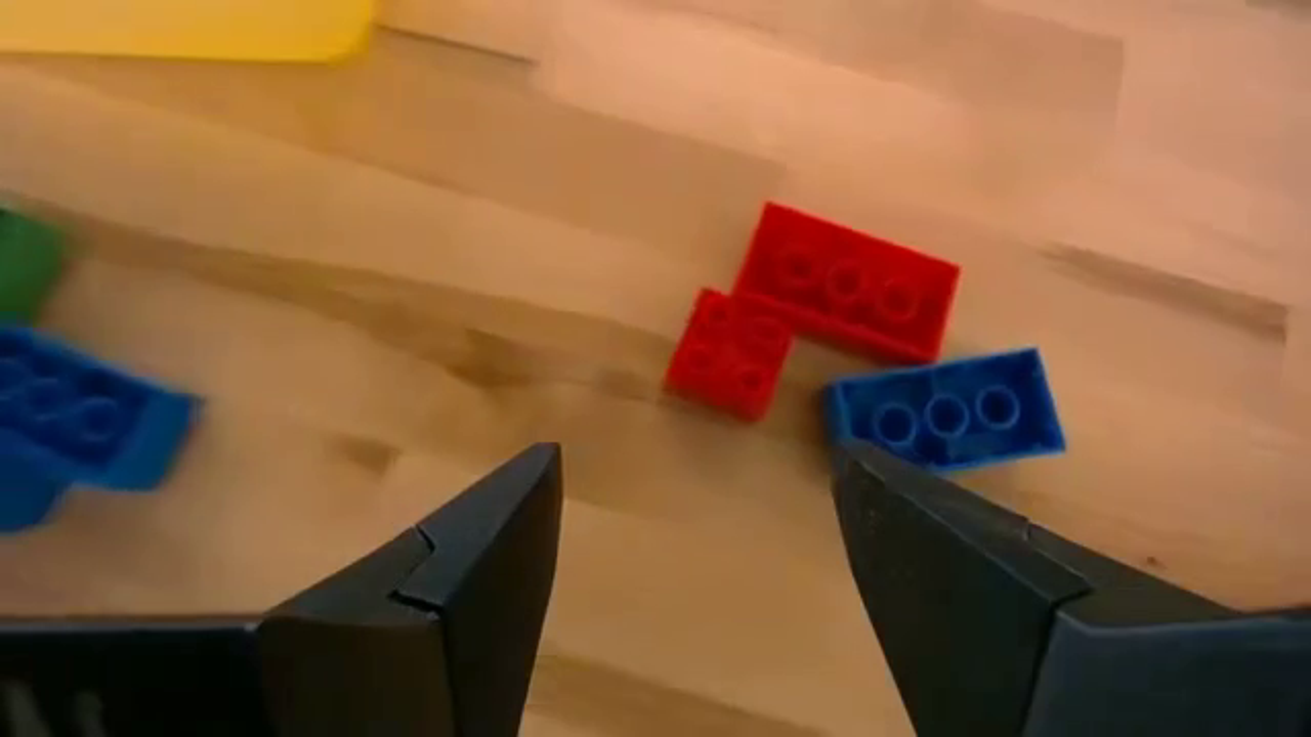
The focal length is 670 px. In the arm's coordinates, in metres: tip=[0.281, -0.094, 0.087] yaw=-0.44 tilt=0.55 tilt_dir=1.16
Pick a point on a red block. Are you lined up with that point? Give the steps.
Red block: pixel (818, 299)
Spot straight below the gripper: (690, 483)
Error right in the picture ≈ 0.041 m
Error up in the picture ≈ 0.059 m
Picture right, in the arm's axes = (cos(yaw), sin(yaw)) = (cos(-0.44), sin(-0.44)) = (0.905, -0.426)
Picture up, in the arm's axes = (-sin(yaw), cos(yaw)) = (0.426, 0.905)
Move = error right × picture right + error up × picture up = 0.041 × (0.905, -0.426) + 0.059 × (0.426, 0.905) = (0.062, 0.036) m
Target = tip + move = (0.281, -0.094) + (0.062, 0.036) = (0.343, -0.058) m
Distance to move = √(0.062² + 0.036²) = 0.072 m
Lined up (within 0.02 m)? 0.072 ≥ 0.02, so no
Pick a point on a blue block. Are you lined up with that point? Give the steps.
Blue block: pixel (947, 406)
Spot straight below the gripper: (690, 483)
Error right in the picture ≈ 0.077 m
Error up in the picture ≈ 0.023 m
Picture right, in the arm's axes = (cos(yaw), sin(yaw)) = (cos(-0.44), sin(-0.44)) = (0.905, -0.426)
Picture up, in the arm's axes = (-sin(yaw), cos(yaw)) = (0.426, 0.905)
Move = error right × picture right + error up × picture up = 0.077 × (0.905, -0.426) + 0.023 × (0.426, 0.905) = (0.079, -0.012) m
Target = tip + move = (0.281, -0.094) + (0.079, -0.012) = (0.360, -0.106) m
Distance to move = √(0.079² + (-0.012)²) = 0.080 m
Lined up (within 0.02 m)? 0.080 ≥ 0.02, so no
